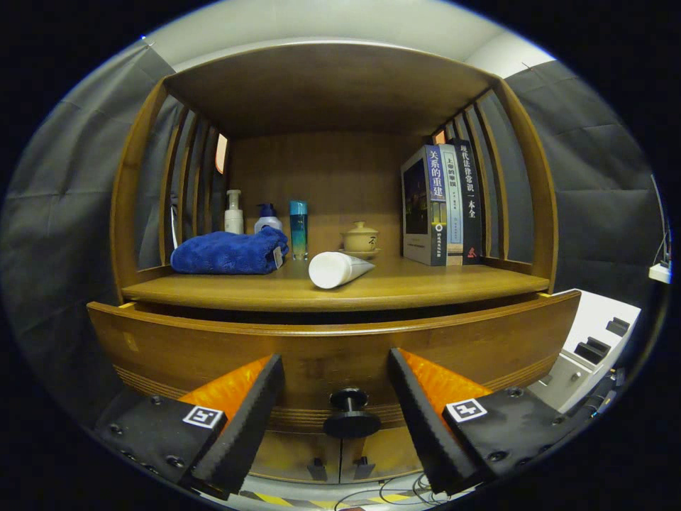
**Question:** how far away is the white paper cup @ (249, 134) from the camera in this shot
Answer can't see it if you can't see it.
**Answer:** can't see it

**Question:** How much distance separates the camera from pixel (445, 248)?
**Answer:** Around 0.374 metres

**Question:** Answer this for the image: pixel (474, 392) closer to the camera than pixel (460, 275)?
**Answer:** Yes

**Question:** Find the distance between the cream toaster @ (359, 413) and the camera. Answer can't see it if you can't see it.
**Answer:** can't see it

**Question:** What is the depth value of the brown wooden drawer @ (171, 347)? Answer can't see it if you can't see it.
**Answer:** Around 0.136 metres

